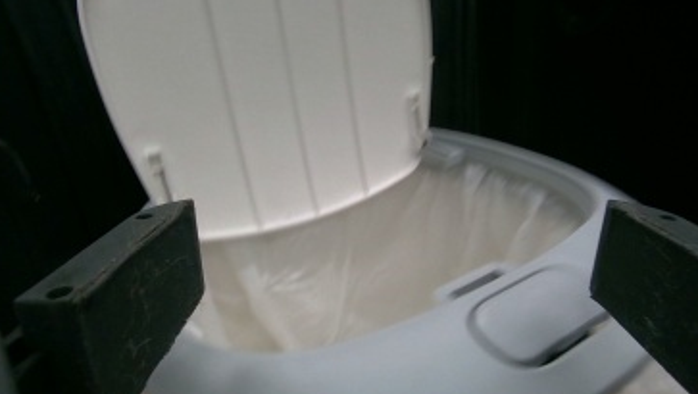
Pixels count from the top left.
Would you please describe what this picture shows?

A light-coloured plastic bin with its lid open and a translucent liner inside is seen between two dark gripper jaws against a dark background.

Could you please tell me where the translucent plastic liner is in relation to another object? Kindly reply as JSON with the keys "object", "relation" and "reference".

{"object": "translucent plastic liner", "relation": "in", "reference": "bin"}

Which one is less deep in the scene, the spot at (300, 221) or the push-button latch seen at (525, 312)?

The push-button latch seen at (525, 312)

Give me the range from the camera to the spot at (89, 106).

About 174.6 cm

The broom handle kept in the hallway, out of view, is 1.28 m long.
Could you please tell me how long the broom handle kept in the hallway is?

1.28 m

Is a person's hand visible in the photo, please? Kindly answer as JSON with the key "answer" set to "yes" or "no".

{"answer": "no"}

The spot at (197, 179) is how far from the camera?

About 19.9 cm

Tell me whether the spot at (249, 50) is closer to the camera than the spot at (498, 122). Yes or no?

Yes

